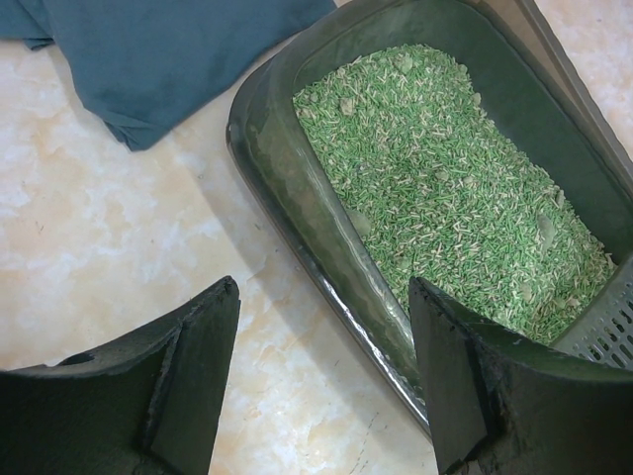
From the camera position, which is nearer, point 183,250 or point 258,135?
point 258,135

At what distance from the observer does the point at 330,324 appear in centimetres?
31.0

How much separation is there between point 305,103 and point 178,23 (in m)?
0.120

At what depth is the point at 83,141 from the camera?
0.301 meters

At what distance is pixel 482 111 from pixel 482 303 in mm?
191

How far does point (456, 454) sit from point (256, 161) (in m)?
0.206

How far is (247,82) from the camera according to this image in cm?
26.4

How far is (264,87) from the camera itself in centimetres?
22.4

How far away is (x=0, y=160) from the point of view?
0.287 metres

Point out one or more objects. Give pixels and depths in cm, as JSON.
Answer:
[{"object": "table", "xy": [100, 248], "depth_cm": 28.8}, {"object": "cloth", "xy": [169, 50], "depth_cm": 30.2}]

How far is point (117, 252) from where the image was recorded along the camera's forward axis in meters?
0.290

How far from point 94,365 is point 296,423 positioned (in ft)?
0.827

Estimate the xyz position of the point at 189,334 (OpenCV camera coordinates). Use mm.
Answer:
(-32, 24, 94)

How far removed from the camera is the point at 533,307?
31.4 centimetres

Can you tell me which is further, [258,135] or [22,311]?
[22,311]

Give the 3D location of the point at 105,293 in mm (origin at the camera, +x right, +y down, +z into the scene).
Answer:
(-159, 41, 283)

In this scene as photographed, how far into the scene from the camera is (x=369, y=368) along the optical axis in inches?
12.16

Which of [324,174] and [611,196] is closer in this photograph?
[324,174]
